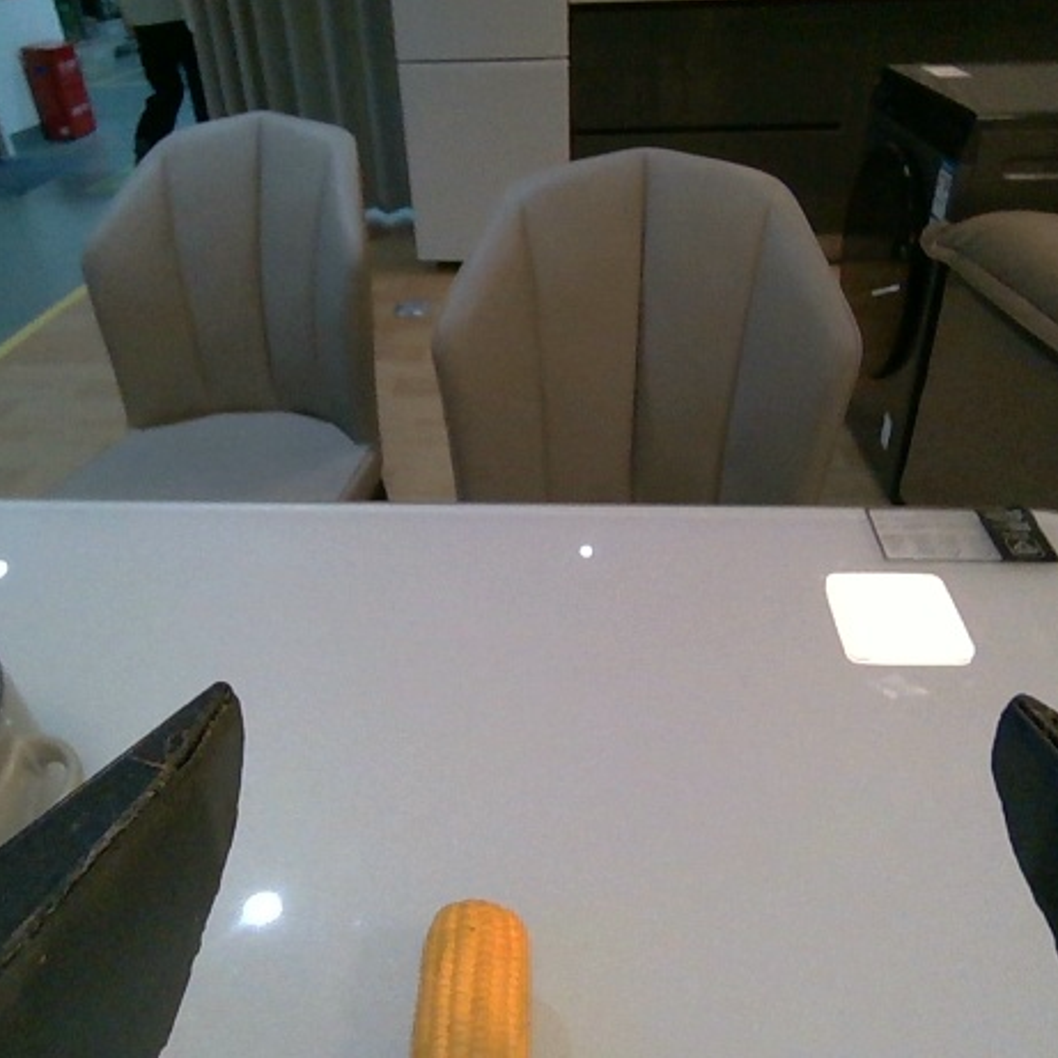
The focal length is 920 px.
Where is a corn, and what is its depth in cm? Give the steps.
Position in the image: (476, 976)
Edges: (418, 978), (531, 978)
Size in pixels = 531 − 418 = 113 px
Physical size ≈ 4.7 cm
Distance from the camera = focal length × physical size / size in pixels = 920 × 4.7 / 113 = 38.3 cm
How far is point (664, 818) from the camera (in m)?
0.519
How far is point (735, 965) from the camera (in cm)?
44.0
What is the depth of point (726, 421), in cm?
103.4
